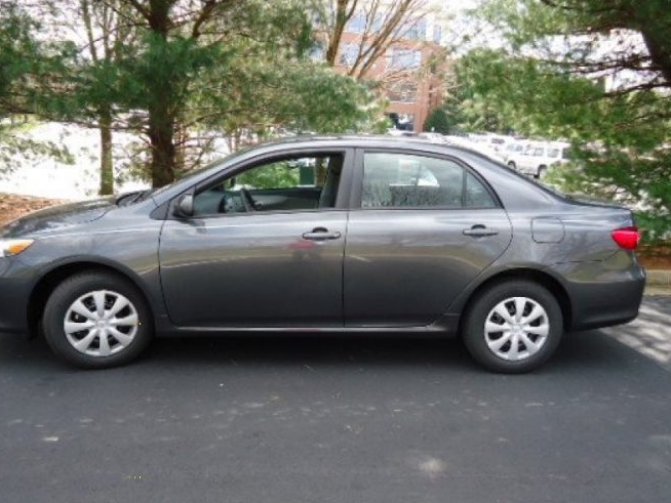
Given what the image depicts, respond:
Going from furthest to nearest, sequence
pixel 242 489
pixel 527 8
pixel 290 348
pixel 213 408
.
pixel 527 8 > pixel 290 348 > pixel 213 408 > pixel 242 489

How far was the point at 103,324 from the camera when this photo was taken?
14.5 feet

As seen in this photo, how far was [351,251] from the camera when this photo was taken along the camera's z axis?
14.4 ft

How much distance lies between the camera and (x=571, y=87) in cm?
812

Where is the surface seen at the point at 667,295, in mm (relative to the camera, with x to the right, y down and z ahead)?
(3389, 452, 6745)

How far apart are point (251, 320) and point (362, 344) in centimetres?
103

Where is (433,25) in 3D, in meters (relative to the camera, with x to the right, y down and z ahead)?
(2.13, -4.93, 14.54)

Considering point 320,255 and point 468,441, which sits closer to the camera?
point 468,441

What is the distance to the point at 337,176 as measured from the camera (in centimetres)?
461

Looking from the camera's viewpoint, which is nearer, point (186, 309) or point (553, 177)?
point (186, 309)

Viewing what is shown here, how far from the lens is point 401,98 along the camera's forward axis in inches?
720

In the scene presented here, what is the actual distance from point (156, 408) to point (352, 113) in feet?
16.2

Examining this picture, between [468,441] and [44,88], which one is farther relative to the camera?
[44,88]

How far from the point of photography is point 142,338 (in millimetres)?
4478

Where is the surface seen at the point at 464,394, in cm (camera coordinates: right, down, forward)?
(82, 92, 419)

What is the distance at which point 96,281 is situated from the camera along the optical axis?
440 centimetres

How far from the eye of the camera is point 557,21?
7.96m

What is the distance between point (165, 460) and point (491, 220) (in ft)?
8.53

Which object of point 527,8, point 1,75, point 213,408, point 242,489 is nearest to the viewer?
point 242,489

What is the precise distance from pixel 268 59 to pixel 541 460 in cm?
608

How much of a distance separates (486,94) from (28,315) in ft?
19.8

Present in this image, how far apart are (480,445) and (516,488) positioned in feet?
1.42

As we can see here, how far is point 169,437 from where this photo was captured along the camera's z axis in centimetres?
354
